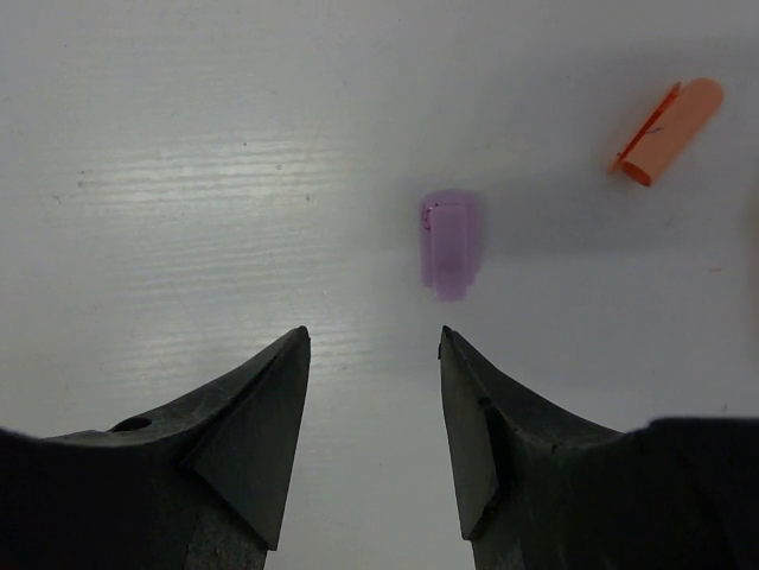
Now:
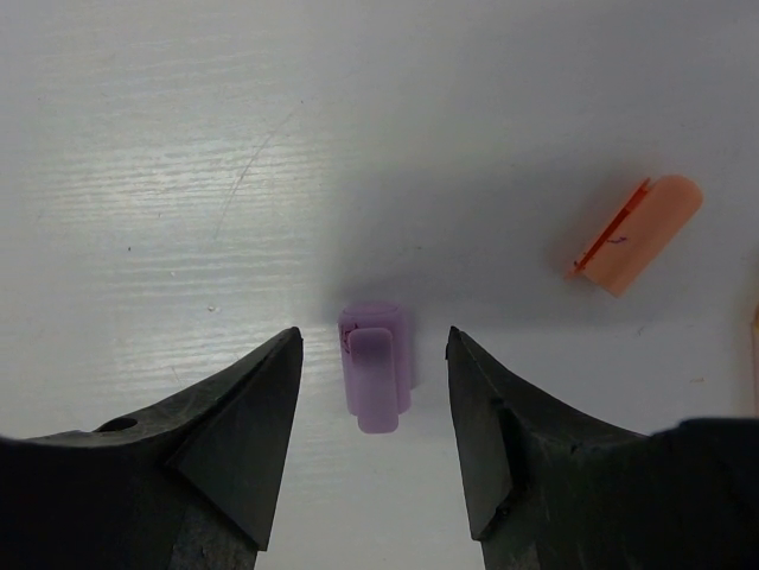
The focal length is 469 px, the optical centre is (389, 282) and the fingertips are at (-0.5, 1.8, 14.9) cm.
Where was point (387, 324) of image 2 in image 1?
[462, 204]
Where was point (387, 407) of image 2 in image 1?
[460, 276]
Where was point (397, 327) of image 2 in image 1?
[470, 206]
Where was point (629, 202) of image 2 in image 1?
[662, 104]
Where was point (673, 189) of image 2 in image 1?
[699, 90]
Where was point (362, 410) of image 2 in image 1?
[438, 278]
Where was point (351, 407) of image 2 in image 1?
[428, 278]
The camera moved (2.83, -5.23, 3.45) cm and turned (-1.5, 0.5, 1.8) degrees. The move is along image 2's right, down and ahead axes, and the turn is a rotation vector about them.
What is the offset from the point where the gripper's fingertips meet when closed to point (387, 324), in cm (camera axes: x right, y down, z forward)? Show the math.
Match in image 1: (462, 204)
Lens distortion: small
Without the rotation = (462, 204) rotated by (1.5, -0.5, -1.8) degrees = (455, 189)
Shift in y = 189 - 324 = -135 px
Pixels from centre = 189 - 282 = -93 px
Depth = (focal length * move down - pixels from centre * move ahead) / shift = (469 * (-5.23) - (-93) * 3.45) / (-135) = (-2452.87 - (-320.85)) / (-135) = -2132.02 / (-135) = 15.8 cm
Right of the camera = (x - centre x) * depth / focal length = (387 - 389) * 15.8 / 469 = -0.1 cm
Down from the camera = (y - centre y) * depth / focal length = (324 - 282) * 15.8 / 469 = 1.4 cm
Offset = (right, down, depth) - fingertips = (-0.1, 1.4, 15.8) - (-0.5, 1.8, 14.9) = (0.4, -0.4, 0.9) cm
Is that point where the fingertips would close? maybe
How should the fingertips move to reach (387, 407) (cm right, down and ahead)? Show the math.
Match in image 1: (460, 276)
Lens distortion: small
Without the rotation = (460, 276) rotated by (1.5, -0.5, -1.8) degrees = (455, 262)
Shift in y = 262 - 407 = -145 px
Pixels from centre = 262 - 282 = -20 px
Depth = (focal length * move down - pixels from centre * move ahead) / shift = (469 * (-5.23) - (-20) * 3.45) / (-145) = (-2452.87 - (-69)) / (-145) = -2383.87 / (-145) = 16.4 cm
Right of the camera = (x - centre x) * depth / focal length = (387 - 389) * 16.4 / 469 = -0.1 cm
Down from the camera = (y - centre y) * depth / focal length = (407 - 282) * 16.4 / 469 = 4.4 cm
Offset = (right, down, depth) - fingertips = (-0.1, 4.4, 16.4) - (-0.5, 1.8, 14.9) = (0.4, 2.6, 1.5) cm
Is that point where the fingertips would close? no
